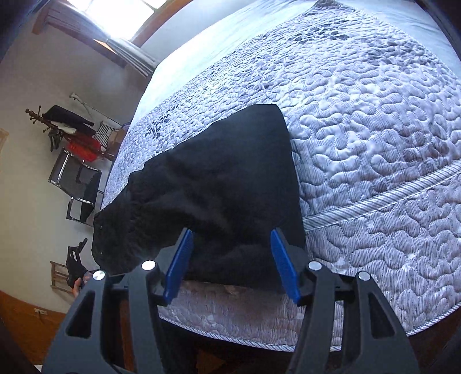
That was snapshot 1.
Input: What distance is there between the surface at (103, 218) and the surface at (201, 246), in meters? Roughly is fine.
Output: 0.47
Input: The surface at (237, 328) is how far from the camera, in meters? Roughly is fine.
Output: 0.18
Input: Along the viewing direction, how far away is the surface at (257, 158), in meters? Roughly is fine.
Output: 0.19
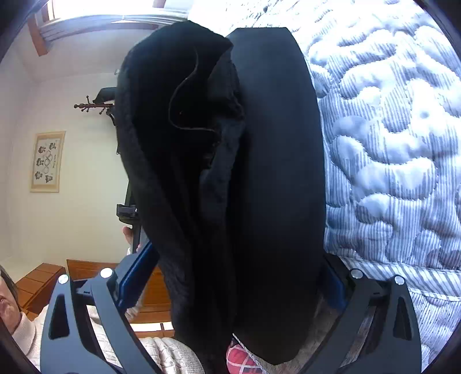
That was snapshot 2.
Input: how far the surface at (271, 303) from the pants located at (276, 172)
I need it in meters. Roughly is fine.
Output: 0.07
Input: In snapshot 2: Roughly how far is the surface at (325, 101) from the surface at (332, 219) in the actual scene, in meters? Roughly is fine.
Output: 0.07
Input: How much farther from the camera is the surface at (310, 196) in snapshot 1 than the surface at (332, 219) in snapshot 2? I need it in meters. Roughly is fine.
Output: 0.10
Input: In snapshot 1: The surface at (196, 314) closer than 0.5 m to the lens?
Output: Yes
